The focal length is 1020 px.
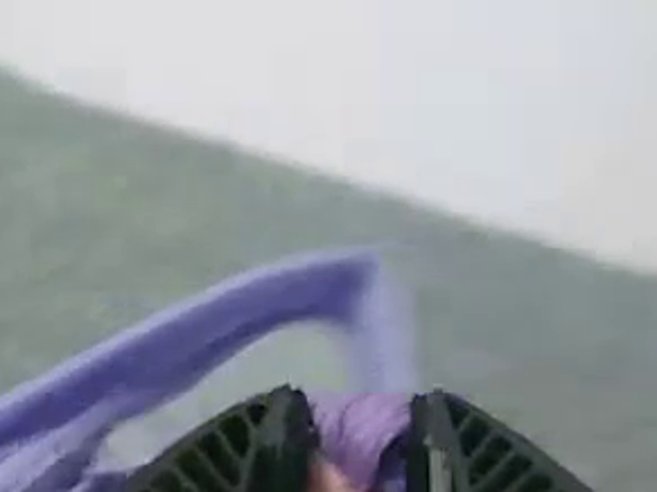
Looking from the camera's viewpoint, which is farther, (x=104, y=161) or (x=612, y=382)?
(x=104, y=161)

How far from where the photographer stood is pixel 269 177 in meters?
0.550

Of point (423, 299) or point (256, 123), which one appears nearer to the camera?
point (423, 299)

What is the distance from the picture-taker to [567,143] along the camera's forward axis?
53.7cm

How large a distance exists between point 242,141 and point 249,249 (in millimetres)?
101

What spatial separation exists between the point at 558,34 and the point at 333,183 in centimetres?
14.5

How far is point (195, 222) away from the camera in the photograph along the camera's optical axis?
50.7cm

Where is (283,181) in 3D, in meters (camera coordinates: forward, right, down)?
(0.549, -0.024, -0.035)

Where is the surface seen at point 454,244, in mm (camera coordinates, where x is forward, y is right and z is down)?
(530, 66, -1)

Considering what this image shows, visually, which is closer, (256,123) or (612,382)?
(612,382)

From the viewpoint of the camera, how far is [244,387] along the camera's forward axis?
0.412 m

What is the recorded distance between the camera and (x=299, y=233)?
514 mm

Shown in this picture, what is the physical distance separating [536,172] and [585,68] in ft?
0.218

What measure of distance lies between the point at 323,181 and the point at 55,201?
138 millimetres

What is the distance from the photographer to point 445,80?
53.4cm

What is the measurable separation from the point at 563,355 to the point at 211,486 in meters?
0.387

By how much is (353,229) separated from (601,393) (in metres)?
0.153

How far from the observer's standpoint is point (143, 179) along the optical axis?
0.529m

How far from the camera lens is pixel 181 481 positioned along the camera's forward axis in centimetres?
10.2

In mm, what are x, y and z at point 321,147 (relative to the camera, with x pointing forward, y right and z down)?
(572, -4, -55)

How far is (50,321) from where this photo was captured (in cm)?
43.6
